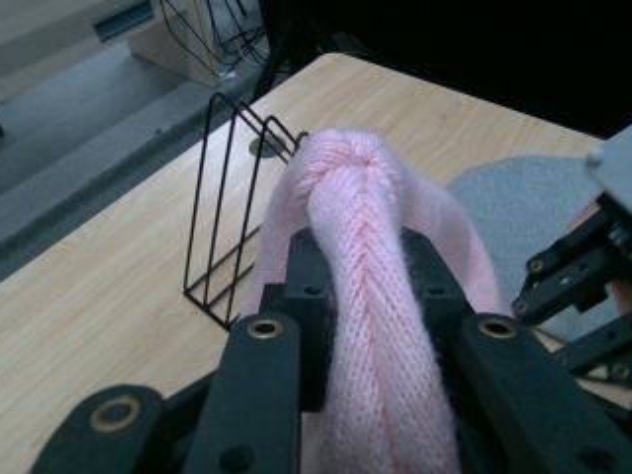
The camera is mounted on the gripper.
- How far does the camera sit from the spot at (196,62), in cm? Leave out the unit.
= 170.3
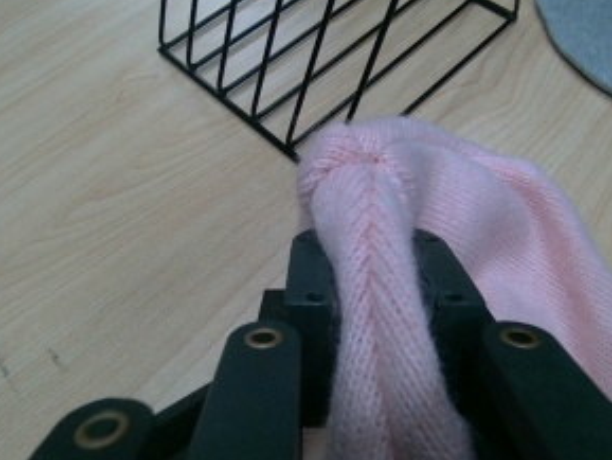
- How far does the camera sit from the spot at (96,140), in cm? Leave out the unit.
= 28.4
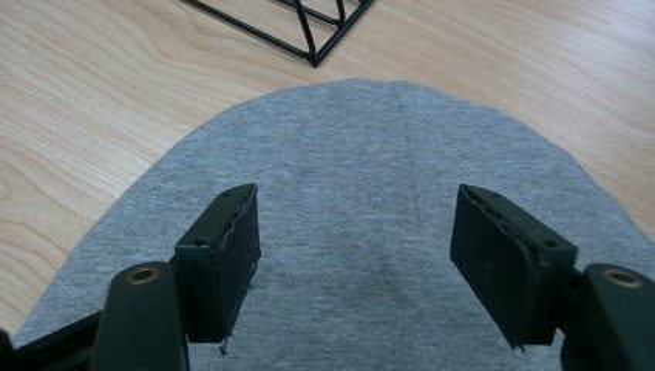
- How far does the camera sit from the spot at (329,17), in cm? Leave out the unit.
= 19.6
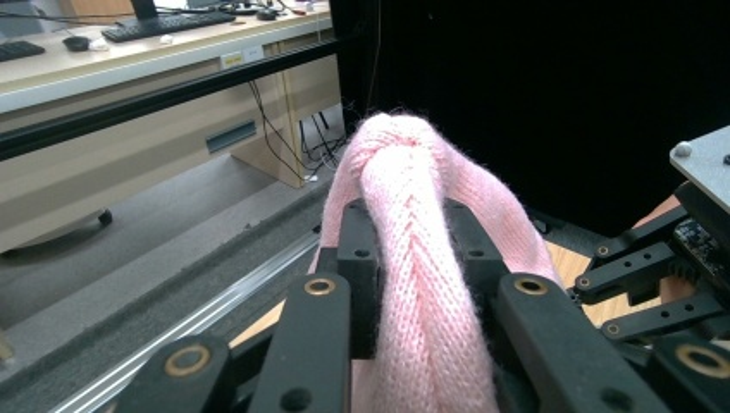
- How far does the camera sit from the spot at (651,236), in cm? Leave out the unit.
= 20.1
